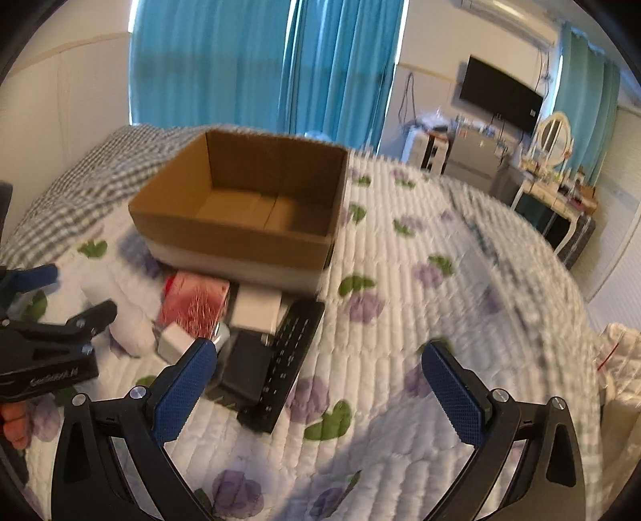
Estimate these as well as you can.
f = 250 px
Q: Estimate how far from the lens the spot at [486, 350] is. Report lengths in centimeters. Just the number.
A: 16.2
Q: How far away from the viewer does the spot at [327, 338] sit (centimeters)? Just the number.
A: 24.8
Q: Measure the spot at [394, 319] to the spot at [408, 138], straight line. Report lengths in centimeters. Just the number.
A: 177.7
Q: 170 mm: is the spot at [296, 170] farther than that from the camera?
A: Yes.
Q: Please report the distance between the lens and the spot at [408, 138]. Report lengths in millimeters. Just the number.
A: 1583
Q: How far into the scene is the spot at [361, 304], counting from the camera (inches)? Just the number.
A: 10.8
